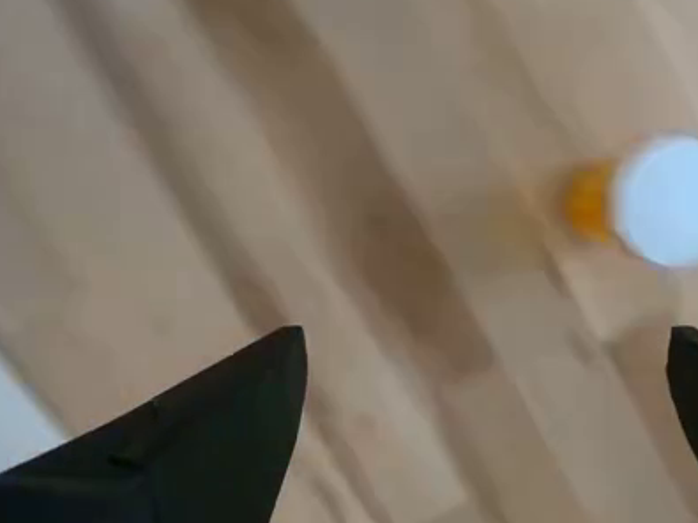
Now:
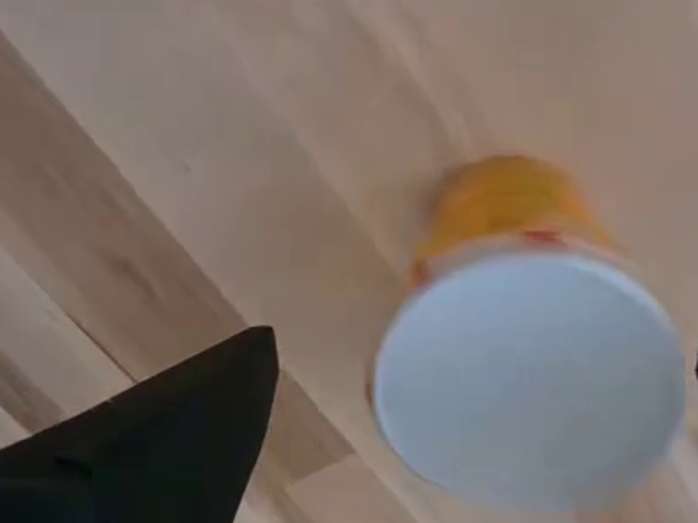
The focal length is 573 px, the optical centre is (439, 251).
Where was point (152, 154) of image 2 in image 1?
[415, 150]
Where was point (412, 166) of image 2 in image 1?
[561, 166]
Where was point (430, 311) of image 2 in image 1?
[650, 166]
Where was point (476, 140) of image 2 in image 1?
[595, 153]
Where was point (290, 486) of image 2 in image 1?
[455, 396]
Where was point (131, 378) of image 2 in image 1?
[359, 306]
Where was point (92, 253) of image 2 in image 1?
[359, 211]
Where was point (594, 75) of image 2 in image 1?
[653, 124]
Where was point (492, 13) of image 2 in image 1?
[605, 90]
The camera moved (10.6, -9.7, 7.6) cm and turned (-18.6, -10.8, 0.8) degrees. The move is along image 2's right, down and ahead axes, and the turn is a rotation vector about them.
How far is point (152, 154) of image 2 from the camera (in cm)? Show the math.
Match in image 1: (415, 150)
Lens distortion: small
With the camera's turn undone = (415, 150) rotated by (18.6, 10.8, -0.8) degrees = (525, -65)
Shift in x = 525 - 152 = 373 px
Pixels from centre = 525 - 439 = 86 px
Depth = (focal length * move right - pixels from centre * move ahead) / shift = (573 * 10.6 - 86 * 7.6) / 373 = (6073.8 - 653.6) / 373 = 5420.2 / 373 = 14.5 cm
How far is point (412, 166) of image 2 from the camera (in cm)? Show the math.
Match in image 1: (561, 166)
Lens distortion: small
With the camera's turn undone = (561, 166) rotated by (18.6, 10.8, -0.8) degrees = (700, -58)
Shift in x = 700 - 412 = 288 px
Pixels from centre = 700 - 439 = 261 px
Depth = (focal length * move right - pixels from centre * move ahead) / shift = (573 * 10.6 - 261 * 7.6) / 288 = (6073.8 - 1983.6) / 288 = 4090.2 / 288 = 14.2 cm
